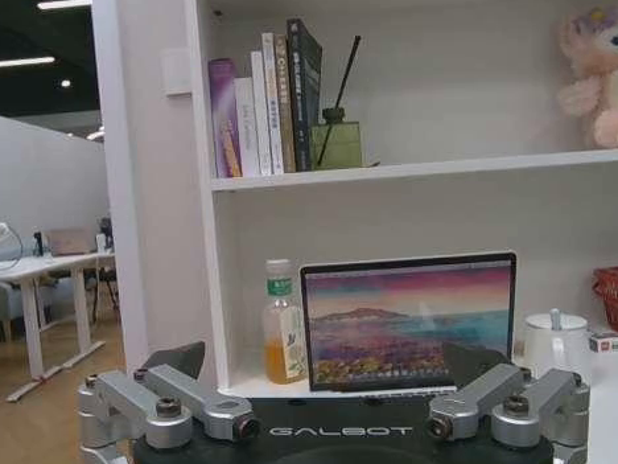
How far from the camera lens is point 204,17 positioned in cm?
86.9

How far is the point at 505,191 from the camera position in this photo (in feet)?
3.491

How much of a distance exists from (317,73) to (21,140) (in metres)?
5.470

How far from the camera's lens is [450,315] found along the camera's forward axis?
2.424 ft

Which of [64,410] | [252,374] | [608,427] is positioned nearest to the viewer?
[608,427]

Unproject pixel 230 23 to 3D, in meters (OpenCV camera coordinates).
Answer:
(-0.159, -0.420, 1.037)

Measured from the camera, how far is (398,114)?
41.57 inches

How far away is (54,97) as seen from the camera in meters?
6.229

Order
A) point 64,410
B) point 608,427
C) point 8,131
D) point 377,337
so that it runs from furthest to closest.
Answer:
point 8,131, point 64,410, point 377,337, point 608,427

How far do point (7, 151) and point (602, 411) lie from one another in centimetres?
581.0

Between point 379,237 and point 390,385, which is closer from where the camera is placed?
point 390,385

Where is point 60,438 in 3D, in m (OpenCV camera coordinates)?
(-1.188, 0.983, 2.431)

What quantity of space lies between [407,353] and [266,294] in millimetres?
399

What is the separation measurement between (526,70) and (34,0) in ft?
20.116

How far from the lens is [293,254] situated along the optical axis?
1.076 m

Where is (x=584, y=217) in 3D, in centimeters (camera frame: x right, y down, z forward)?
(56.2, -3.0, 106.7)

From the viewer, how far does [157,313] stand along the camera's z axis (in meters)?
1.097

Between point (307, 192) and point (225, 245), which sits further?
point (307, 192)

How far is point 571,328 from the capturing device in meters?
0.740

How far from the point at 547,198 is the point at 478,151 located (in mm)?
172

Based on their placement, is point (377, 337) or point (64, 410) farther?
point (64, 410)

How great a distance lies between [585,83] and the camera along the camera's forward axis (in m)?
0.941

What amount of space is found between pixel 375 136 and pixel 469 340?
1.557 ft
